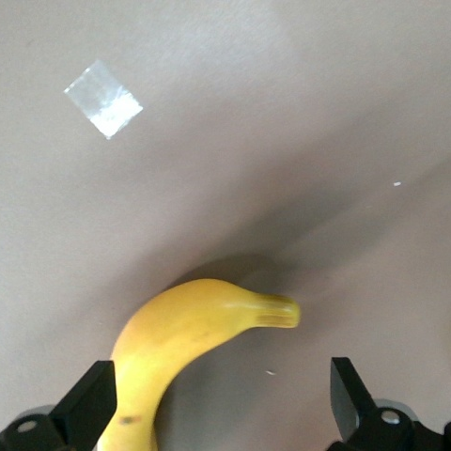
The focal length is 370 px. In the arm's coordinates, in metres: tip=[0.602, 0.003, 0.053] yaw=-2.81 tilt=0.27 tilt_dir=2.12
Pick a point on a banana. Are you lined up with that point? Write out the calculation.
Banana: at (195, 315)
Going straight down, the gripper lands at: (225, 332)
Error right in the image ~ -0.014 m
Error up in the image ~ 0.011 m
Image right, in the arm's axes = (cos(yaw), sin(yaw)) = (cos(-2.81), sin(-2.81)) = (-0.946, -0.326)
Image up, in the arm's axes = (-sin(yaw), cos(yaw)) = (0.326, -0.946)
Move = error right * image right + error up * image up = -0.014 * (-0.946, -0.326) + 0.011 * (0.326, -0.946) = (0.017, -0.006) m
New position = tip + move = (0.602, 0.003) + (0.017, -0.006) = (0.619, -0.003) m
Length of the move = sqrt(0.017**2 + (-0.006)**2) = 0.018 m
Lined up (within 0.02 m)? 0.018 < 0.02, so yes
